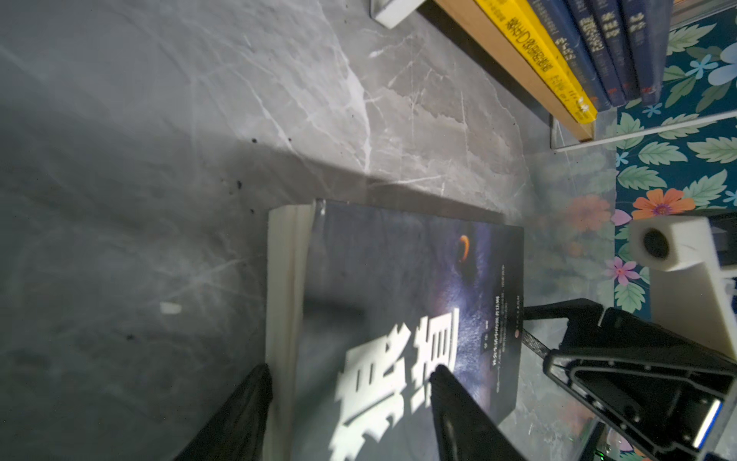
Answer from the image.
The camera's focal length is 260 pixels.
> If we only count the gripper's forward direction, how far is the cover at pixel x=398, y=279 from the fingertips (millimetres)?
24
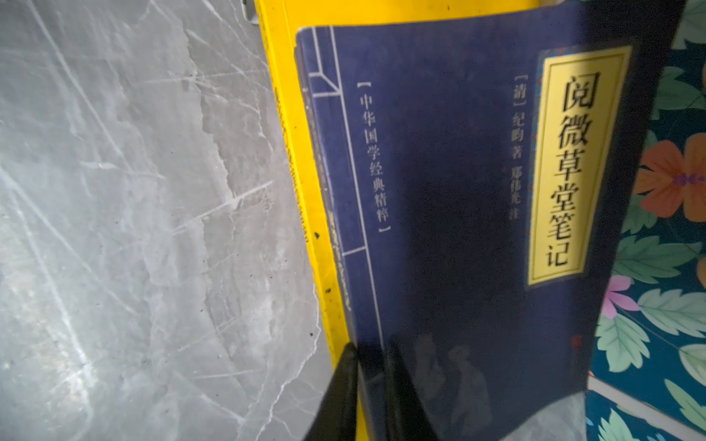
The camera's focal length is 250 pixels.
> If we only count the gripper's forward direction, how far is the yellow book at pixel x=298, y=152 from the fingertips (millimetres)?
29
